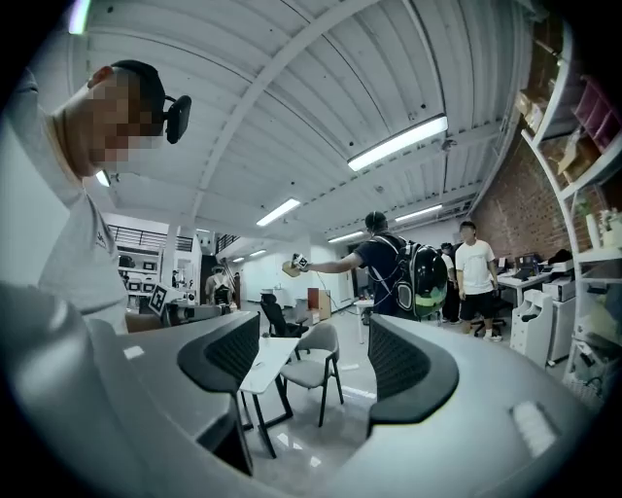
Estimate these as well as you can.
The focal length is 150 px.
Input: Which sits in front relative to the camera, the surface at (345, 306) or the surface at (297, 166)? Tell me briefly.
Output: Should be the surface at (297, 166).
Input: Measure the straight-line distance from the surface at (297, 166) to the surface at (295, 164). (in metres) Tell me briefly.
Output: Close to 0.05 meters.
Input: camera-to-surface at (227, 190) minus camera-to-surface at (263, 152), in metres? Tell me briefly.
Output: 0.67 meters behind.
